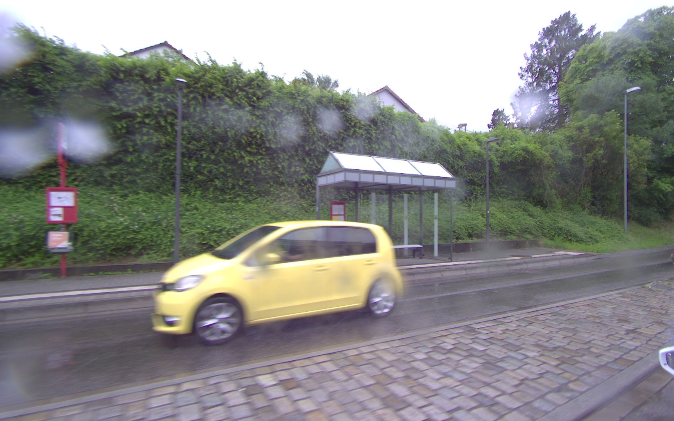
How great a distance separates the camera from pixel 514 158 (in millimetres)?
18060

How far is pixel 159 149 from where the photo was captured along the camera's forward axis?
10.6m

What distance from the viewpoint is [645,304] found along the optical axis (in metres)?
5.75

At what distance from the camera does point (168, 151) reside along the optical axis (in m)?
10.6

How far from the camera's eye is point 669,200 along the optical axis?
81.0ft

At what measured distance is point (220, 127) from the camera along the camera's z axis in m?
11.0

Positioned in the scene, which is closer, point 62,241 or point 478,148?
point 62,241

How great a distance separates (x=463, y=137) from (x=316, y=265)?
14480 mm

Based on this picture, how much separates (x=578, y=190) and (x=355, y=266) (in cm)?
2122

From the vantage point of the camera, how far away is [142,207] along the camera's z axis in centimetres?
979

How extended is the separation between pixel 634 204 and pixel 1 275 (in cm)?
3312

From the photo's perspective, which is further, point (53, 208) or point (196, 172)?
point (196, 172)

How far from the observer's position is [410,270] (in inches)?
220

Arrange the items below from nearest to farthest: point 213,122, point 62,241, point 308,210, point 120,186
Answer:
point 62,241 → point 120,186 → point 213,122 → point 308,210

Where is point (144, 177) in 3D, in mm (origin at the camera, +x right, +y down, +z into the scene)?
(-5736, -943, 10420)

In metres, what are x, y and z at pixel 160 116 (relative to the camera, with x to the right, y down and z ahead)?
(-5.28, -2.70, 10.43)

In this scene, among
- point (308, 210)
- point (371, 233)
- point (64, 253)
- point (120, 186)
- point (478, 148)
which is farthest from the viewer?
point (478, 148)

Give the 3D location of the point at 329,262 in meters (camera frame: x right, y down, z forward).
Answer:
(-0.11, 0.70, 4.85)

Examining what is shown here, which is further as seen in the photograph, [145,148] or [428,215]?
[428,215]

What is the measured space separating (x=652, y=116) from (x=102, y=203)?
3003 cm

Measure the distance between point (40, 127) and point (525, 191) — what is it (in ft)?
70.4

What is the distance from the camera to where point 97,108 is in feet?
33.6

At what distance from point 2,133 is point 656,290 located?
15449mm
